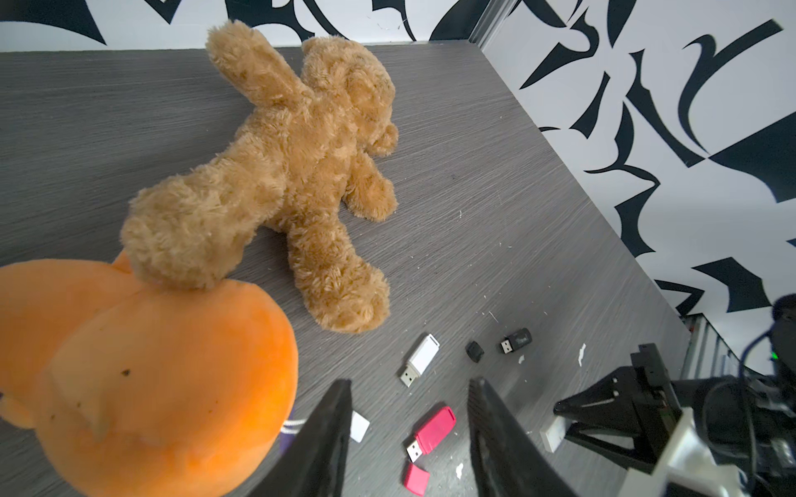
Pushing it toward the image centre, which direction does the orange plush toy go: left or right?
right

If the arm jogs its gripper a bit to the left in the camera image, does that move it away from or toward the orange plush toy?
toward

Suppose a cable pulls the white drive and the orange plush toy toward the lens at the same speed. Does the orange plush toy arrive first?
yes

